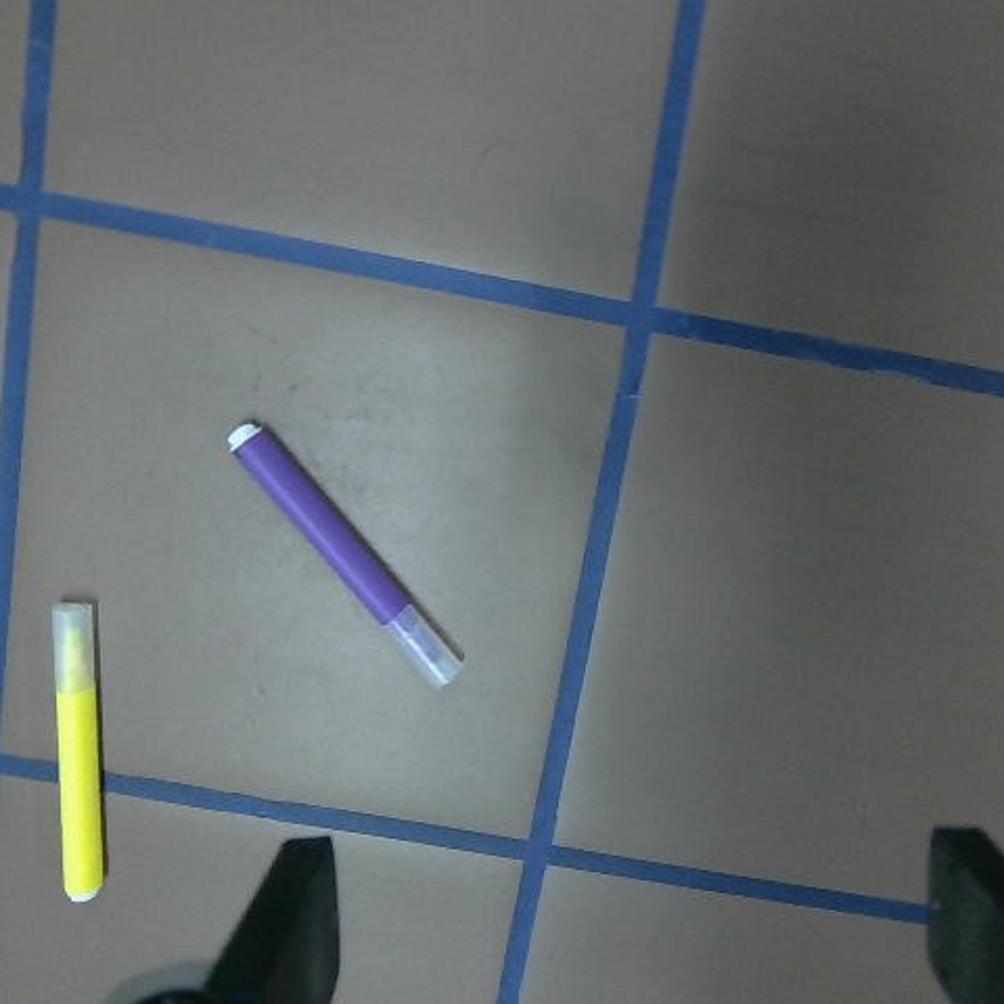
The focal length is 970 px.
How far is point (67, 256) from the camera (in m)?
0.38
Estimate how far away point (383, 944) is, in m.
0.44
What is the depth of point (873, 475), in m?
0.40
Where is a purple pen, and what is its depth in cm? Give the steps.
Position in the image: (260, 450)
Edges: (238, 426), (453, 678)
Apparent size = √((453 - 238)² + (678 - 426)²) = 331 px
Physical size ≈ 13.5 cm
Distance from the camera = focal length × physical size / apparent size = 970 × 13.5 / 331 = 39.6 cm
